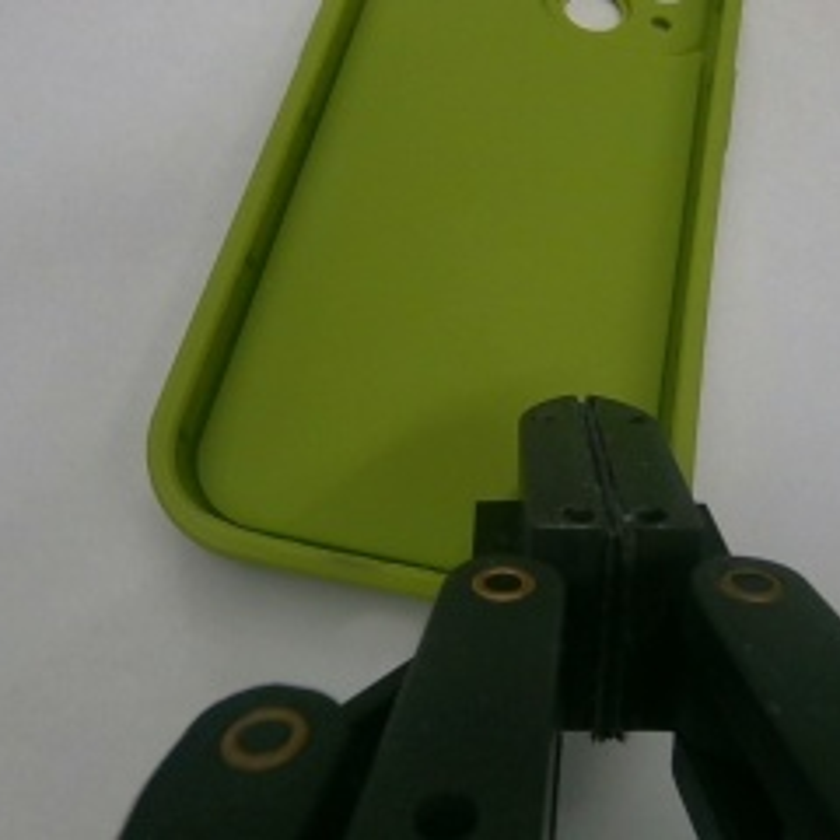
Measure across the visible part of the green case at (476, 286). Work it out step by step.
Real size: about 7.9 cm
Opposite edges: (220, 258), (703, 311)
Size in pixels = sqrt((703 - 220)^2 + (311 - 258)^2) = 486 px
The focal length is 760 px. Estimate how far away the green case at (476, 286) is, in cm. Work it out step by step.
Distance from the camera = focal length * real size / size in pixels = 760 * 7.9 / 486 = 12.4 cm
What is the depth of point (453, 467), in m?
0.113
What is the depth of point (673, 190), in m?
0.140
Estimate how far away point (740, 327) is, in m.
0.132
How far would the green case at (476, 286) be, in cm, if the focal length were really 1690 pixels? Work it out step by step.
Distance from the camera = focal length * real size / size in pixels = 1690 * 7.9 / 486 = 27.5 cm
